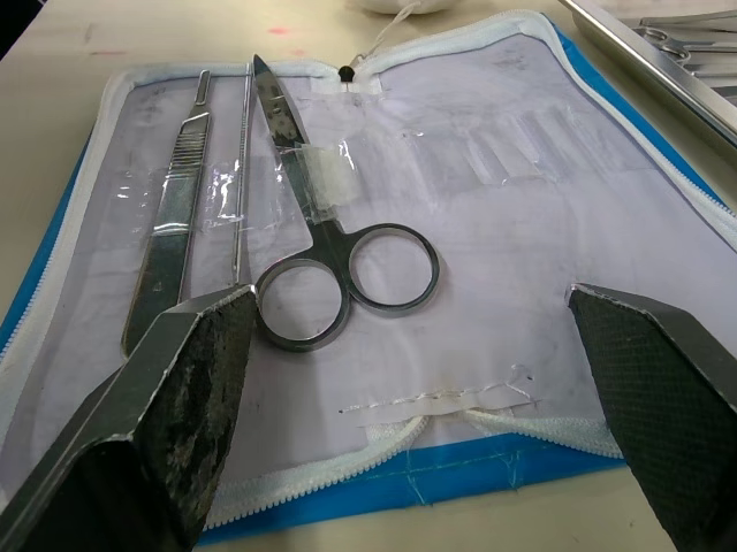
From the look of it, the thin probe near <241, 173> is 0.135 m from the camera.
From the viewpoint of this photo, the surface at <237, 359> is 0.086 m away.
In the real scene, the surface at <365, 230> and the surface at <551, 329> are separated by 0.052 m, point to point.
The depth at the surface at <551, 329> is 0.103 m.
Looking through the camera, the surface at <365, 230> is about 0.120 m away.
